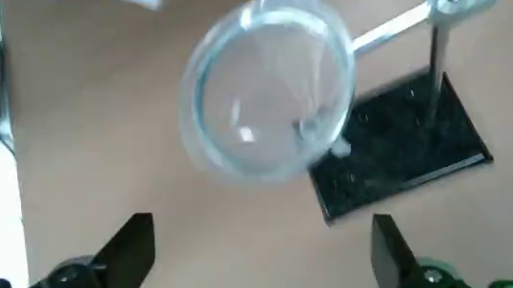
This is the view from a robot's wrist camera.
remaining end effector advance to the black base plate at pixel (x=400, y=154) ... 28.7cm
L/R of the black base plate at pixel (x=400, y=154) w.r.t. gripper ... Right
